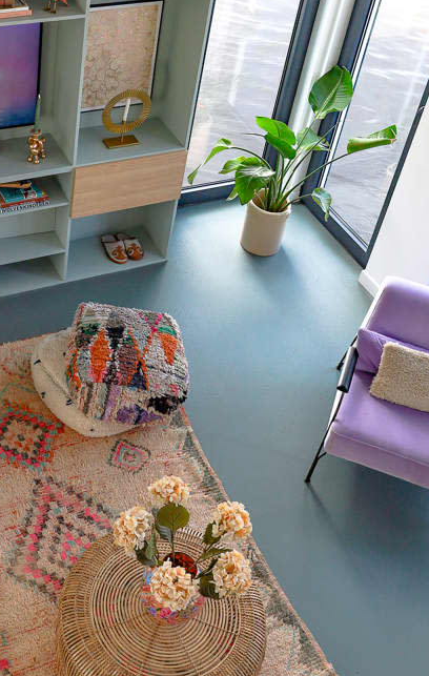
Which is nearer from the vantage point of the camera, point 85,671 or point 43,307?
point 85,671

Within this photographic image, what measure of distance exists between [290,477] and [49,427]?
117cm

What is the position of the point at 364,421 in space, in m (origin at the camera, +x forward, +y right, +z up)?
(4.33, 0.68, -0.38)

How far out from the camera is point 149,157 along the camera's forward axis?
500 cm

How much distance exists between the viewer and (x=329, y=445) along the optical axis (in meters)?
4.32

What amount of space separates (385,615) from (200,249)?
2.53 metres

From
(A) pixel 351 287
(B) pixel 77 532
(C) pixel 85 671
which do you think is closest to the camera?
(C) pixel 85 671

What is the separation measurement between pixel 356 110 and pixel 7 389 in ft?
9.20

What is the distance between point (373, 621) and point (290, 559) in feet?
1.41

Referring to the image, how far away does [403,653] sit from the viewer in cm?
393

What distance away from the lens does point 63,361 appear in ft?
14.6

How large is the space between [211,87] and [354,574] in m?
3.01

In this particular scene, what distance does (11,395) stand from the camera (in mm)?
4541

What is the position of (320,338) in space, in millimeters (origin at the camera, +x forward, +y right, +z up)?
(5305, 586, 0)

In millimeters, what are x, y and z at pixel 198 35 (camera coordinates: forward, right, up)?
(4779, -85, 1536)

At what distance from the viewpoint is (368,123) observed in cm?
579

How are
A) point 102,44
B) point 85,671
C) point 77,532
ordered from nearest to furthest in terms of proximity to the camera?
1. point 85,671
2. point 77,532
3. point 102,44

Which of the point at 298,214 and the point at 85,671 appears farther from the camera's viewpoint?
the point at 298,214

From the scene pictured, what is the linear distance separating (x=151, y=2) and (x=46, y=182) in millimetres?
1077

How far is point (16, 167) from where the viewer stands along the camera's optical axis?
4697 mm

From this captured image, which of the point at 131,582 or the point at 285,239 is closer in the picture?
the point at 131,582

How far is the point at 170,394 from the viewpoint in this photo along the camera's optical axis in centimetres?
445

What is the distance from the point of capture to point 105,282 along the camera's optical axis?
5318 mm
